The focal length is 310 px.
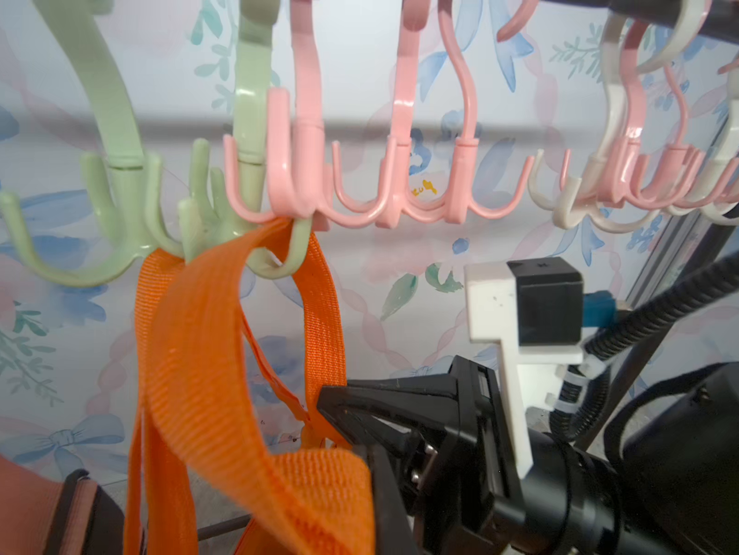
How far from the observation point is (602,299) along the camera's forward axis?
130 mm

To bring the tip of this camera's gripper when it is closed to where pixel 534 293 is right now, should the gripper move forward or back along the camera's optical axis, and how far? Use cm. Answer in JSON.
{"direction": "forward", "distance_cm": 2.9}

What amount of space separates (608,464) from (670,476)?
4.0 cm

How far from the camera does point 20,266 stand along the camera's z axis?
32.2 centimetres

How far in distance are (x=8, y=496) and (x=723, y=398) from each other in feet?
0.975

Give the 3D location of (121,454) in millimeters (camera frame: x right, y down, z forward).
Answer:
(-381, 255, 470)

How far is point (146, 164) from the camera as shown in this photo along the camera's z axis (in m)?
0.124

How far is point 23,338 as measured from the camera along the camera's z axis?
355 mm

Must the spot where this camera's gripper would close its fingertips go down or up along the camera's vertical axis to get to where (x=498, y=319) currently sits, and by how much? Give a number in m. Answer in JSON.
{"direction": "up", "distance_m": 0.035}

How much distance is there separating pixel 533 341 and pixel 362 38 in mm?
340

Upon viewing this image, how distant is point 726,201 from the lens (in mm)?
254

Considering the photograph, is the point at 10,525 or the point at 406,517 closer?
the point at 406,517

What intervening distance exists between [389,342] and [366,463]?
47.1cm

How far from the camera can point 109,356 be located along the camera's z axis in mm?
396

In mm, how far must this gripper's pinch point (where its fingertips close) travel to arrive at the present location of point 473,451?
84

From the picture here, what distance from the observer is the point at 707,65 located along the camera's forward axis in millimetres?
476

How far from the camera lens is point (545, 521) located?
151mm

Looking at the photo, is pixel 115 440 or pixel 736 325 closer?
pixel 115 440

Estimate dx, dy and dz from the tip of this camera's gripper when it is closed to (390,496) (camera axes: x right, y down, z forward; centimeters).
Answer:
(0.5, -0.5, -2.3)

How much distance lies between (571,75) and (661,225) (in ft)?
1.324

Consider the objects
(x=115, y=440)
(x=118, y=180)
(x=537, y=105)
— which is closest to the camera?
(x=118, y=180)

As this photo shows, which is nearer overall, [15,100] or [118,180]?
[118,180]

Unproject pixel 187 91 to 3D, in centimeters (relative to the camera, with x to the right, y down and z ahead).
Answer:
(-17.7, -17.0, 30.5)

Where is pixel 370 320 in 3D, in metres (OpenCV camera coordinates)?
(0.001, 0.067, 0.510)

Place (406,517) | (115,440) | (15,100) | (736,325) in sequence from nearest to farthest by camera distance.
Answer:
(406,517)
(15,100)
(115,440)
(736,325)

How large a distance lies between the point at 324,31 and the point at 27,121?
0.281m

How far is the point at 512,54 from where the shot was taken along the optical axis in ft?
1.275
